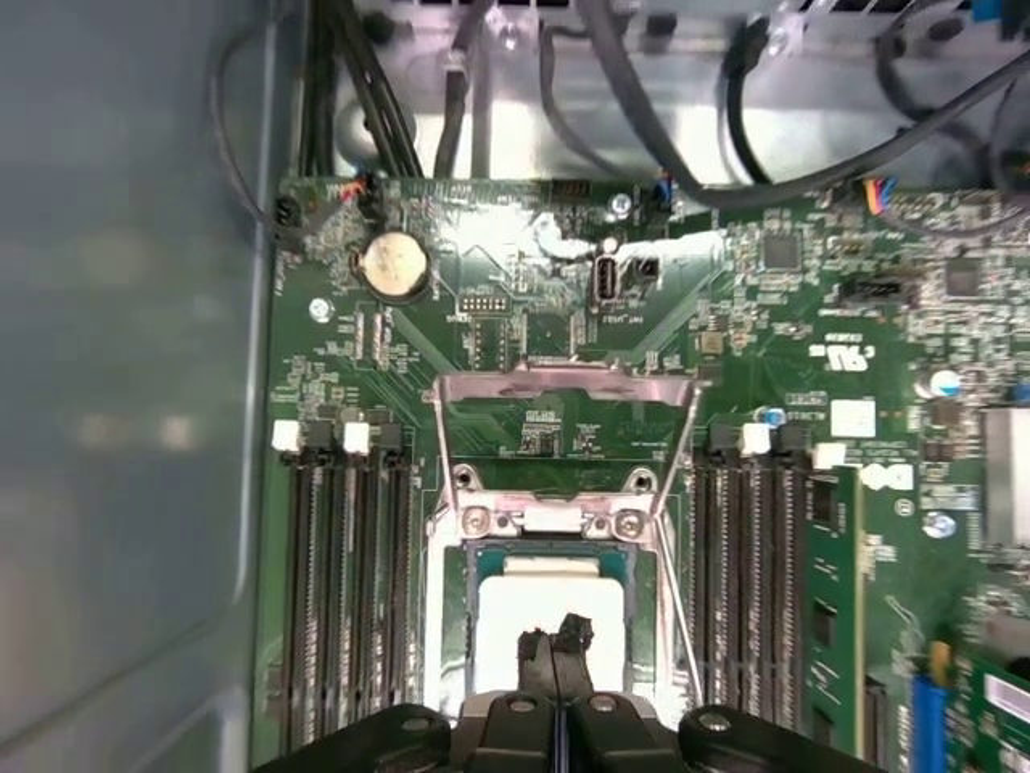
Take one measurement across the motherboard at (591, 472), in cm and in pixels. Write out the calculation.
Actual size ≈ 23.0 cm
Opposite edges: (264, 469), (1017, 478)
Size in pixels = √((1017 − 264)² + (478 − 469)²) = 753 px
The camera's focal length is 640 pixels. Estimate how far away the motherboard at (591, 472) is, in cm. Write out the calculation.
Distance = focal length × actual size ÷ size in pixels = 640 × 23.0 ÷ 753 = 19.5 cm
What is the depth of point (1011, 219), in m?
0.20
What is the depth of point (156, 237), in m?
0.14
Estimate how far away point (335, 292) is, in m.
0.20
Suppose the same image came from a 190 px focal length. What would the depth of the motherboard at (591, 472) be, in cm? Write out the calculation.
Distance = focal length × actual size ÷ size in pixels = 190 × 23.0 ÷ 753 = 5.8 cm
